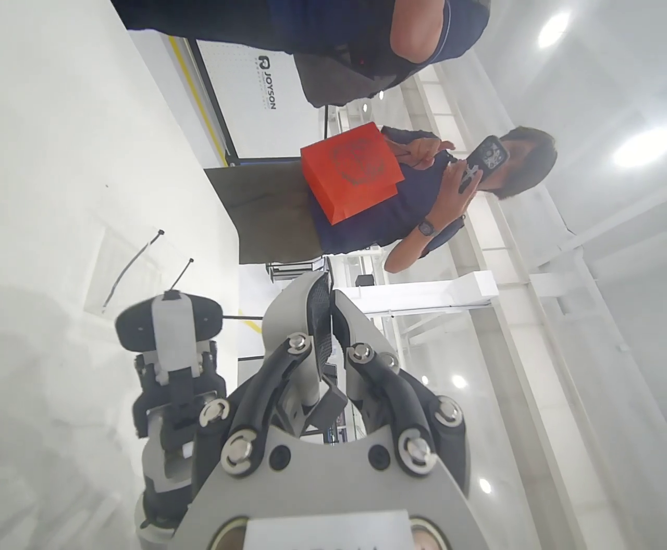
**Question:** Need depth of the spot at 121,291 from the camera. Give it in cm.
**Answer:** Somewhere near 27.3cm.

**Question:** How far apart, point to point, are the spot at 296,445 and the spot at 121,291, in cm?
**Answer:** Approximately 31.2cm.

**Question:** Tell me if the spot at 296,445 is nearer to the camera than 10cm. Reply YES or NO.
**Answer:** YES.

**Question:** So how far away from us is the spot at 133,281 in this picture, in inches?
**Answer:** Maybe 11.6in.

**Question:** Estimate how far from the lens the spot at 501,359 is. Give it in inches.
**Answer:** About 107.2in.

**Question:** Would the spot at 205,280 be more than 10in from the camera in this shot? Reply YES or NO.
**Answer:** YES.

